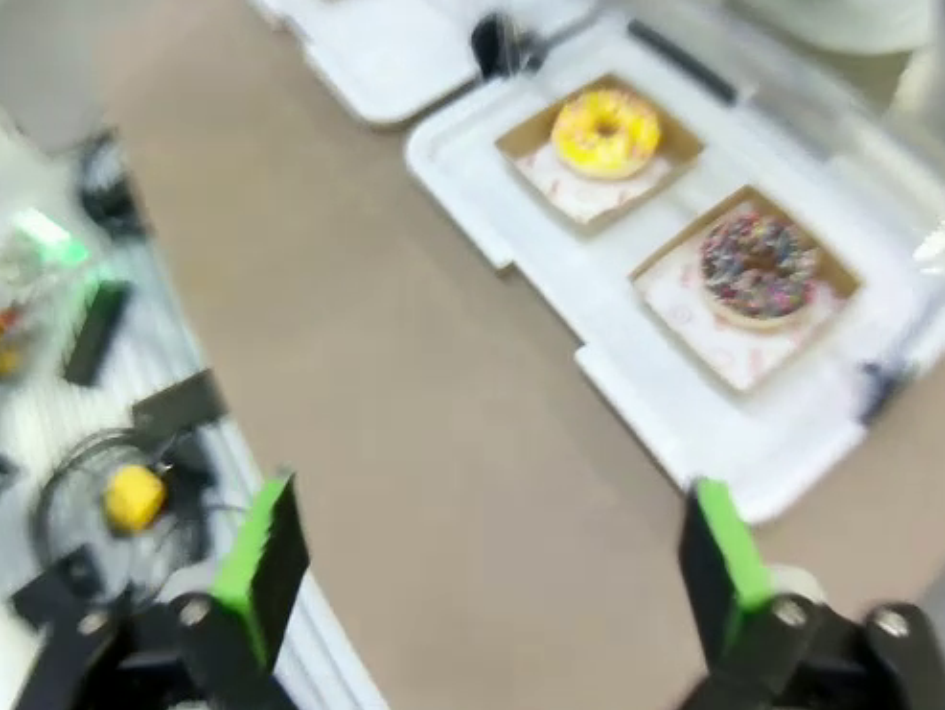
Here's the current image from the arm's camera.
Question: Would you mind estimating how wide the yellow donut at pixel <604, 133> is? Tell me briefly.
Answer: My estimate is 95 millimeters.

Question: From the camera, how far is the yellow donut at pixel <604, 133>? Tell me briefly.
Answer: Maybe 605 millimeters.

